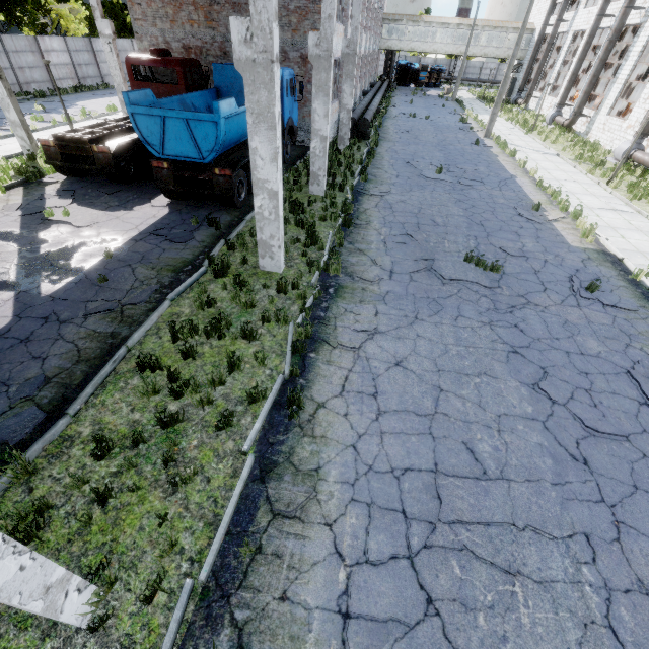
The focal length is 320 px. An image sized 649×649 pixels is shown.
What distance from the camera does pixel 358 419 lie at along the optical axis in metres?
5.33

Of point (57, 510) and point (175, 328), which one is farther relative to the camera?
point (175, 328)

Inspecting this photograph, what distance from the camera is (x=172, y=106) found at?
10938 millimetres

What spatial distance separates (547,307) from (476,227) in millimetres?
4602

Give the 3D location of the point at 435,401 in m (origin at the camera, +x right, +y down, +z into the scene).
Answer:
(1.95, 1.35, 5.70)

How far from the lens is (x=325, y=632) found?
11.1ft

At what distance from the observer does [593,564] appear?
157 inches

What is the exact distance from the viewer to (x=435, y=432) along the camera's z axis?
206 inches

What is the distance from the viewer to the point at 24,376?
18.3ft

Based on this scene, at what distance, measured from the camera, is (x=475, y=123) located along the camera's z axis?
29016 millimetres

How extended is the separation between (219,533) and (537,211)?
1514 centimetres

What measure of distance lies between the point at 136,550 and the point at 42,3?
5219cm

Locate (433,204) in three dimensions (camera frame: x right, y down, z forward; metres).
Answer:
(4.38, -4.82, 13.02)

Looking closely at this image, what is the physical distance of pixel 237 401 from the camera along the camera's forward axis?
17.9 ft

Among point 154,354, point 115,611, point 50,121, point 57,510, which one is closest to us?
point 115,611

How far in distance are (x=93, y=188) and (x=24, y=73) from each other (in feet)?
79.8

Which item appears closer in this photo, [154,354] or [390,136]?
[154,354]

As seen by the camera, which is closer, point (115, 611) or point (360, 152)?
point (115, 611)

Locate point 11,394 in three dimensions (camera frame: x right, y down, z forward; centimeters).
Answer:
(-511, 115, 530)

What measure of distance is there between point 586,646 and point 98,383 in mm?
7294

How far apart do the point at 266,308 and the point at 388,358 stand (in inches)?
116

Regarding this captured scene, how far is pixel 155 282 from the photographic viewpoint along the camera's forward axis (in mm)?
7891

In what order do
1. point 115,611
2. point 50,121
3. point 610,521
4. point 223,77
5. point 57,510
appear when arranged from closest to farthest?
point 115,611
point 57,510
point 610,521
point 223,77
point 50,121
